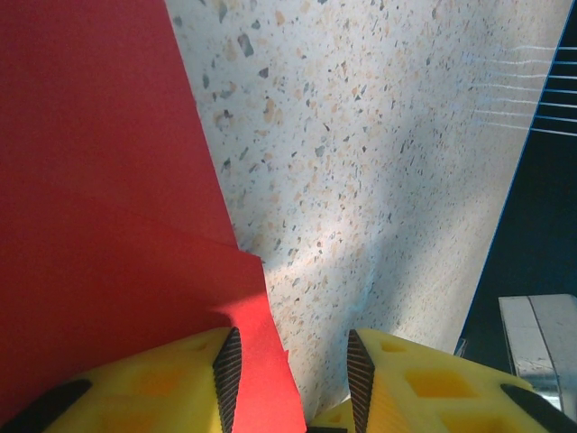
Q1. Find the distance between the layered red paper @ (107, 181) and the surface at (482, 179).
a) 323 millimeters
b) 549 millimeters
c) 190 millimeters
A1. a) 323 millimeters

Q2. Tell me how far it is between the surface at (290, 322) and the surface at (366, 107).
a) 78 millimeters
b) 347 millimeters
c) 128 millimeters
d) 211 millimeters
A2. a) 78 millimeters

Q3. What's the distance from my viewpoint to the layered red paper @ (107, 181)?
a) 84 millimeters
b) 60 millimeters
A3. b) 60 millimeters

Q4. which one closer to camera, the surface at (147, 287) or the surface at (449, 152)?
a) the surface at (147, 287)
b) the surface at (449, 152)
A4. a) the surface at (147, 287)

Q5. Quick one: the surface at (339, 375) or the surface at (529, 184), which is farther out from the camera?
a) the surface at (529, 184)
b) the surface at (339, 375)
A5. a) the surface at (529, 184)

